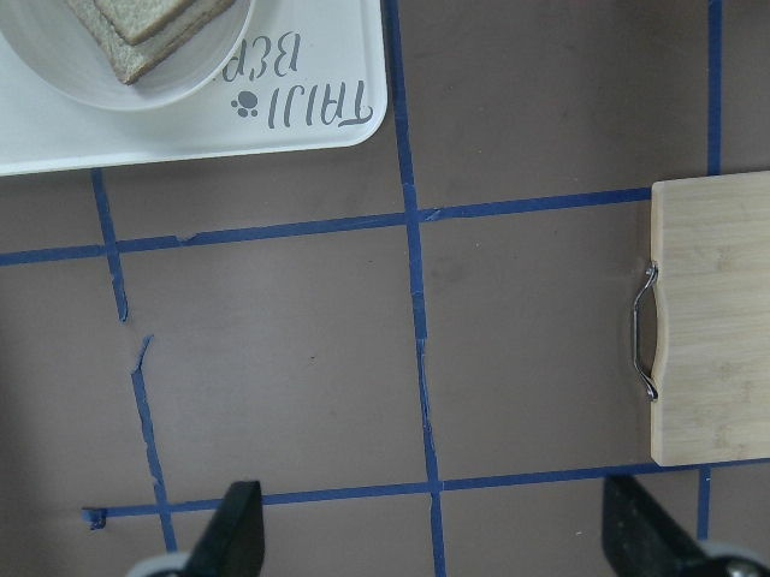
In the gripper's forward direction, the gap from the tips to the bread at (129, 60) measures 25.9 centimeters.
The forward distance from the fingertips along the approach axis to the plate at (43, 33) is 27.7 centimeters.
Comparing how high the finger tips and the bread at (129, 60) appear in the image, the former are lower.
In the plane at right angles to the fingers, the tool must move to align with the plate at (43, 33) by 27.1 centimeters to the left and 22.6 centimeters up.
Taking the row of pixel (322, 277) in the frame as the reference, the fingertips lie below it.
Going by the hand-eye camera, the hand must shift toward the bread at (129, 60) up.
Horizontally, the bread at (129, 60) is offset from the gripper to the left.
